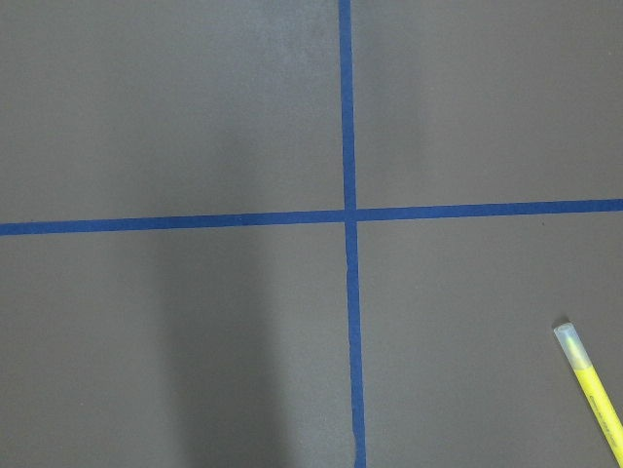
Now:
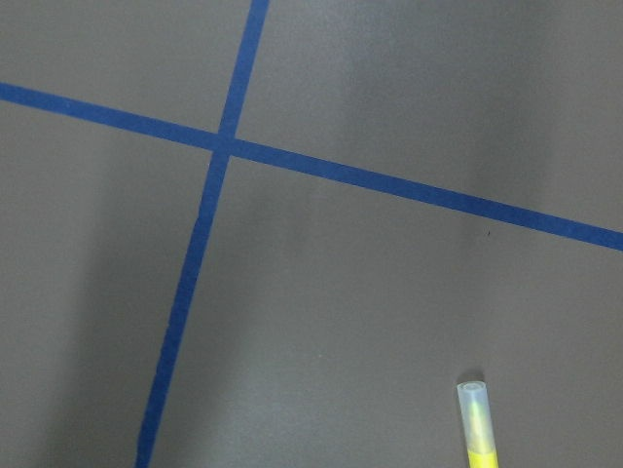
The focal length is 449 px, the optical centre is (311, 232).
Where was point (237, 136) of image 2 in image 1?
[357, 207]
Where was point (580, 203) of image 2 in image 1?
[597, 185]
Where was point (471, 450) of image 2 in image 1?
[576, 369]
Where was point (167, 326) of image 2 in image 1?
[348, 347]
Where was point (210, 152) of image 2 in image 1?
[343, 223]
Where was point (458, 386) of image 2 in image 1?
[554, 330]
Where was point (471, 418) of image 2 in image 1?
[570, 348]
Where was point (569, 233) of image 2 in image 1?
[596, 206]
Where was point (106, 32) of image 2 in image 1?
[251, 164]
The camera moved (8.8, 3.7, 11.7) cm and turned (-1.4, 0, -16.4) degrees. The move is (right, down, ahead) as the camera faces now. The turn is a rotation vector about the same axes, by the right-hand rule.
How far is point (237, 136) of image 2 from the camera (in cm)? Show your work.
In image 1: (357, 207)
Lens distortion: small
With the camera's turn undone = (357, 207) rotated by (1.4, 0, 16.4) degrees = (364, 210)
Disparity in x = 364 - 237 = 127 px
Pixels from centre = 364 - 311 = 53 px
Depth = (focal length · move right - pixels from centre · move ahead) / disparity = (449 · 8.8 - 53 · 11.7) / 127 = (3951.2 - 620.1) / 127 = 3331.1 / 127 = 26.2 cm
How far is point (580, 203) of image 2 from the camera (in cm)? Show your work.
In image 1: (597, 185)
Lens distortion: small
With the camera's turn undone = (597, 185) rotated by (1.4, 0, 16.4) degrees = (600, 257)
Disparity in y = 257 - 203 = 54 px
Pixels from centre = 257 - 232 = 25 px
Depth = (focal length · move down - pixels from centre · move ahead) / disparity = (449 · 3.7 - 25 · 11.7) / 54 = (1661.3 - 292.5) / 54 = 1368.8 / 54 = 25.3 cm
